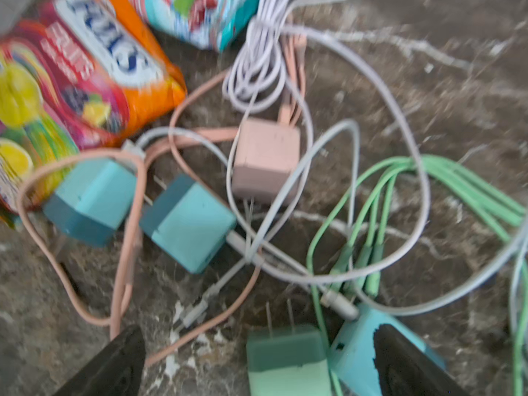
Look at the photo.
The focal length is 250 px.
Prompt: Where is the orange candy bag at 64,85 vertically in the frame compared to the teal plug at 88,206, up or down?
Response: up

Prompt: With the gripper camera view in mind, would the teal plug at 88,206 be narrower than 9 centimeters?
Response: Yep.

